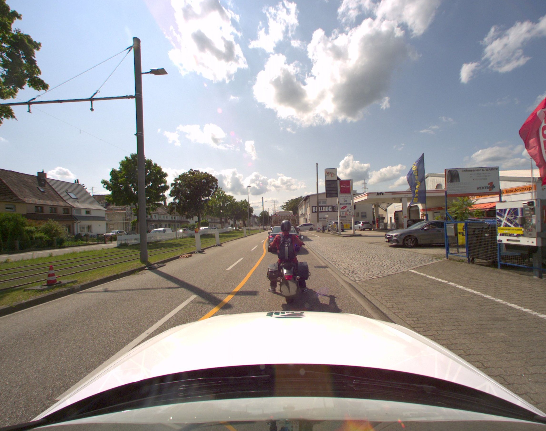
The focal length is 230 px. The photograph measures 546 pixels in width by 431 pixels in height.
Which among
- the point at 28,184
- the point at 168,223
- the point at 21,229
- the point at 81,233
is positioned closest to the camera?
the point at 21,229

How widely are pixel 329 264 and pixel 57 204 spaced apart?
4372 centimetres

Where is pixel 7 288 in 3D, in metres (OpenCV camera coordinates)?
(-7.49, 2.04, 6.76)

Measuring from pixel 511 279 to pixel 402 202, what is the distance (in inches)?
1016

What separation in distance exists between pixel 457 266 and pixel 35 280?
13.5 meters

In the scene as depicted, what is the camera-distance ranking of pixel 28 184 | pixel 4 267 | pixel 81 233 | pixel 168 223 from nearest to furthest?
1. pixel 4 267
2. pixel 28 184
3. pixel 81 233
4. pixel 168 223

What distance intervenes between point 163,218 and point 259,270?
6539cm

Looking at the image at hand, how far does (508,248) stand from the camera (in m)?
5.43

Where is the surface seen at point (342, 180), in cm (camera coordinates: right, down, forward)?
(768, -386, 2539)

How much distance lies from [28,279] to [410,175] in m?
20.7

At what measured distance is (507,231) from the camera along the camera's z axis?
5.42 metres

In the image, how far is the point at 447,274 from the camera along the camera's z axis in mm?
5784

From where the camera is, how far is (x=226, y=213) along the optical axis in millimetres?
64695

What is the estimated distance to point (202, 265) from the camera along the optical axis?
367 inches

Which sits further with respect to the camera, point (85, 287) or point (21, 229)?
point (21, 229)

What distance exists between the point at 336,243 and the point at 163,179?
21.5m

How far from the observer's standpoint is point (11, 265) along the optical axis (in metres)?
11.9

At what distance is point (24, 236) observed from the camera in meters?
21.6

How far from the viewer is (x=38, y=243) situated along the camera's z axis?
2322cm

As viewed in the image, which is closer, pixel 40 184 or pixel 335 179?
pixel 335 179

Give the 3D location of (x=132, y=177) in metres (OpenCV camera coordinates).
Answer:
(-14.37, -3.86, 24.47)

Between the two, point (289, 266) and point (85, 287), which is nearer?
point (289, 266)

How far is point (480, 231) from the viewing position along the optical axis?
6.54 meters
